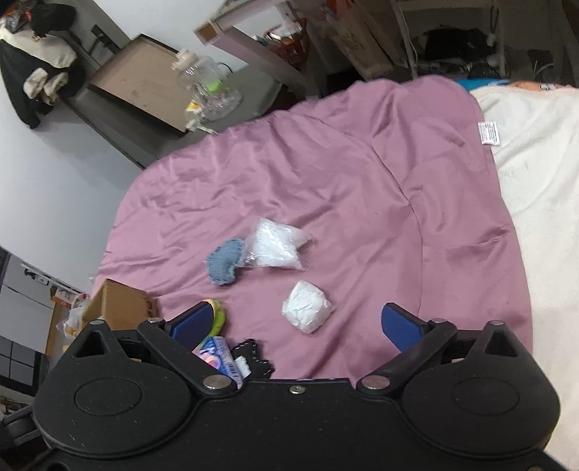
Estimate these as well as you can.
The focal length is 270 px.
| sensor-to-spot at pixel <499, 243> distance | 192 millimeters |
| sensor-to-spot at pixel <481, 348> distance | 63 millimeters |
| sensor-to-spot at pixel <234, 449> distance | 37 millimeters |
